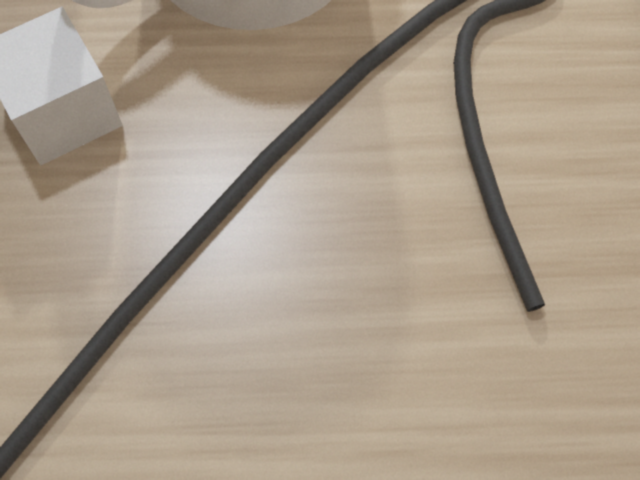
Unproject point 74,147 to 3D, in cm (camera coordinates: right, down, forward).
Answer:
(-8.0, -3.0, 28.6)

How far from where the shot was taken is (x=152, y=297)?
0.869ft

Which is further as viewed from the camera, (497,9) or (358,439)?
(497,9)

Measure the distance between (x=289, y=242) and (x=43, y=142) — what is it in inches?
3.27

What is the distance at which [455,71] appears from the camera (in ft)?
0.963

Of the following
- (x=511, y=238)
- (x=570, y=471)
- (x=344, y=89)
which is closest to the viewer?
(x=570, y=471)

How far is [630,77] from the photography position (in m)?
0.298

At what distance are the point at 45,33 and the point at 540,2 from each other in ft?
0.544

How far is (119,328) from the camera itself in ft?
0.849

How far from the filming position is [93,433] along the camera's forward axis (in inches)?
9.92

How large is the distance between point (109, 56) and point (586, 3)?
0.548 feet

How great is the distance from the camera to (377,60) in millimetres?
294

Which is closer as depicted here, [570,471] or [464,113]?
[570,471]

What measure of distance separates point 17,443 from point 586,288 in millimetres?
173

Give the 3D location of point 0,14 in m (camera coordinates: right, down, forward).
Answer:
(-0.111, -0.079, 0.306)

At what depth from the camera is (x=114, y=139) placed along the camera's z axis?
288 millimetres

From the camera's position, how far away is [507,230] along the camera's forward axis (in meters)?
0.270

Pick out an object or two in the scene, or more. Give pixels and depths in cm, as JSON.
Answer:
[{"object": "block", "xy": [53, 87], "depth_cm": 26.1}]
